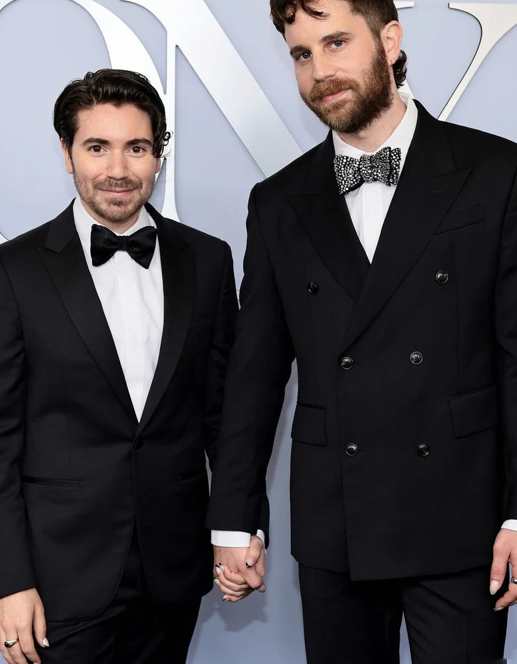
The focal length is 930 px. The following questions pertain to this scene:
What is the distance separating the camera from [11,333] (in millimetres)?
2106

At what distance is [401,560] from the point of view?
2048 millimetres

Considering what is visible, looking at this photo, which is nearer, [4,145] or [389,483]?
[389,483]

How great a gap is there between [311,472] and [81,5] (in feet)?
5.51

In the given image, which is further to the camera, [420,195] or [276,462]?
[276,462]

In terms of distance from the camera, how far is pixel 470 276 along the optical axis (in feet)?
6.60

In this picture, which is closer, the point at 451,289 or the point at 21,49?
the point at 451,289

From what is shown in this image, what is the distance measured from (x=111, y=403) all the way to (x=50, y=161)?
112cm

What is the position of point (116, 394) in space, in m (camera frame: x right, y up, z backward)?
(-0.33, -0.14, -2.14)

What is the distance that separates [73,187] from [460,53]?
1331 mm

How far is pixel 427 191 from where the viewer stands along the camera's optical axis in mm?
2066

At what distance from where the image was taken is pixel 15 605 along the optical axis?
2079 mm

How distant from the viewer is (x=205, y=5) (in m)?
2.92

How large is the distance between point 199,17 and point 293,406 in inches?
51.4

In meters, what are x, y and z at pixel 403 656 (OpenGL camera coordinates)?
(0.50, -1.13, -3.25)

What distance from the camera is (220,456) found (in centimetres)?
223

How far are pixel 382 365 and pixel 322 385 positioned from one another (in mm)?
153

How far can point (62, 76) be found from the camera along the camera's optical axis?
292cm

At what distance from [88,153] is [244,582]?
1.10 metres

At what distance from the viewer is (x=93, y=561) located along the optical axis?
7.05ft

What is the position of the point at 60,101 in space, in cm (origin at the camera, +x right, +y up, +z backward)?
(-51, 59, -236)
